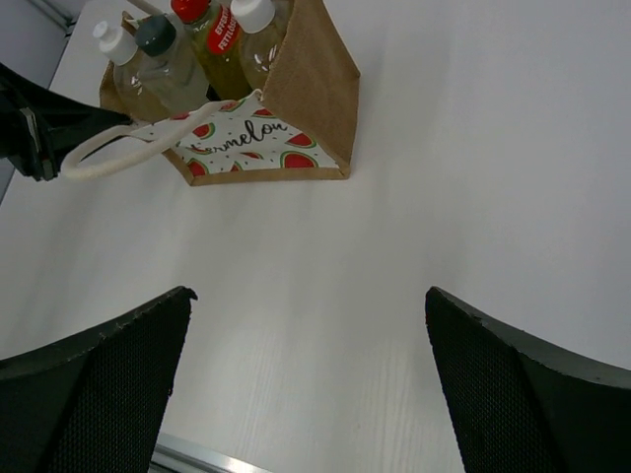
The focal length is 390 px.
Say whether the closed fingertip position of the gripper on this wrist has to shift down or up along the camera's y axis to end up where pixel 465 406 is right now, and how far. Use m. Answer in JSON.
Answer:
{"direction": "down", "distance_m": 0.027}

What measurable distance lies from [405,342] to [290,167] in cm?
22.3

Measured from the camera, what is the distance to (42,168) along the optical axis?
35.1 cm

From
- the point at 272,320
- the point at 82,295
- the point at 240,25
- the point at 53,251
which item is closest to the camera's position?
the point at 240,25

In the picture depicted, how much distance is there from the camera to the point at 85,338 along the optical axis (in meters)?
0.09

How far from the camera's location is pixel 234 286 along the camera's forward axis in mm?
432

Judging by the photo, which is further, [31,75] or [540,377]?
[31,75]

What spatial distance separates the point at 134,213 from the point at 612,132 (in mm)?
547

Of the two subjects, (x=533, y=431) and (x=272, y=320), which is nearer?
(x=533, y=431)

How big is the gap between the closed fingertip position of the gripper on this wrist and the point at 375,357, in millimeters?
226

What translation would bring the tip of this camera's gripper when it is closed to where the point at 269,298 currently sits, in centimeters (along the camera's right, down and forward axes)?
(-4.5, 4.2, 26.1)

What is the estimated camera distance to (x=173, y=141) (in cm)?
28.5

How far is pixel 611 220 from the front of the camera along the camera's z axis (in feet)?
1.02

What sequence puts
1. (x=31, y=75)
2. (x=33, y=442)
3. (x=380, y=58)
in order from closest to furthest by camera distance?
(x=33, y=442) < (x=380, y=58) < (x=31, y=75)

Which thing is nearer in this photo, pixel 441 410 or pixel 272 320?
pixel 441 410

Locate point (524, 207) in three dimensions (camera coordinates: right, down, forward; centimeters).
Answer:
(18.4, -2.9, 33.9)

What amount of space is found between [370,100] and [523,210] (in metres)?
0.20

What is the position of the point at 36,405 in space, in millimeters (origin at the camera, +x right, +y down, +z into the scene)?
(-49, 29, 67)

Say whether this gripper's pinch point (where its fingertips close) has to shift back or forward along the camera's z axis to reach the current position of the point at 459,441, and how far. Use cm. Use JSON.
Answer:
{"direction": "back", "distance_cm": 3.5}

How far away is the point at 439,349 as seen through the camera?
132 mm

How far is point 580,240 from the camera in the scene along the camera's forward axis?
31.4 cm

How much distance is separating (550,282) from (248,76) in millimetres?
308

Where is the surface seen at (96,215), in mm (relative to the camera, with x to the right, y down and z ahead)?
(-321, -36, 562)

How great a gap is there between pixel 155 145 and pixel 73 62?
2.069 ft

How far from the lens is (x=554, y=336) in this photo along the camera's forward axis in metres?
0.30

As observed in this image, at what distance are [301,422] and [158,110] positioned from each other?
34.5cm

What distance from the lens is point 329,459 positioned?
1.109 feet
